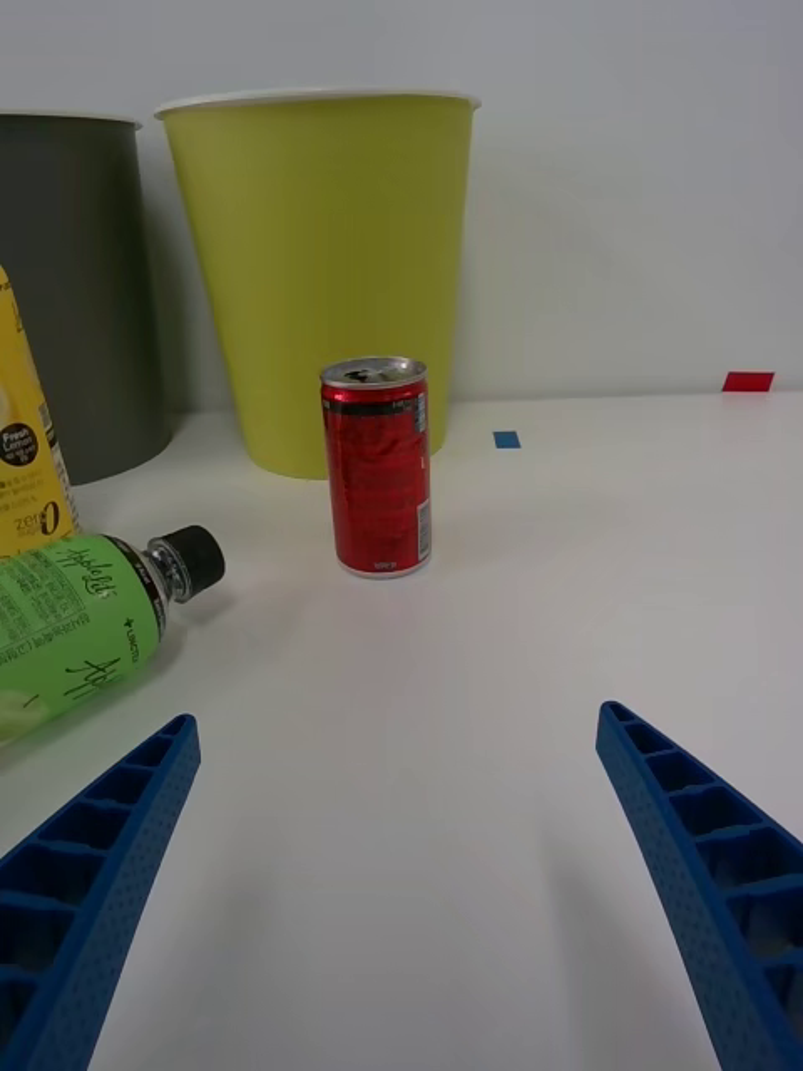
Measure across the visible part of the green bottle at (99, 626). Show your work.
True size ≈ 5.9 cm
Opposite edges: (55, 545), (126, 676)
Size in pixels = √((126 - 55)² + (676 - 545)²) = 149 px
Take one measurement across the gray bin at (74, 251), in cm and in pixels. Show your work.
True size ≈ 22.4 cm
Opposite edges: (60, 116), (98, 477)
Size in pixels = √((98 - 60)² + (477 - 116)²) = 363 px
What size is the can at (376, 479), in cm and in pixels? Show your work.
True size ≈ 11.2 cm
Opposite edges: (373, 357), (380, 576)
Size in pixels = √((380 - 373)² + (576 - 357)²) = 219 px
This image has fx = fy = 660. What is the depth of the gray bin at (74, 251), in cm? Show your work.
Distance from the camera = focal length · true size / size in pixels = 660 · 22.4 / 363 = 40.7 cm
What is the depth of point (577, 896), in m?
0.190
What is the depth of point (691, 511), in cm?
40.2
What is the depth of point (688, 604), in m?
0.315
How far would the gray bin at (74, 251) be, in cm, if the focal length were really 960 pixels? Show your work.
Distance from the camera = focal length · true size / size in pixels = 960 · 22.4 / 363 = 59.2 cm
